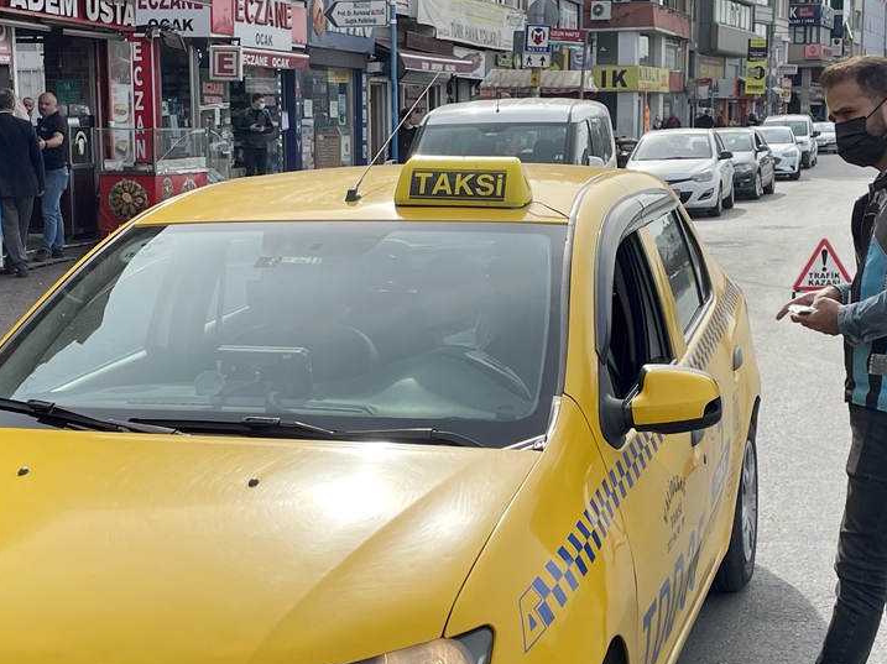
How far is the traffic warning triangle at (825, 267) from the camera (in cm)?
712.5
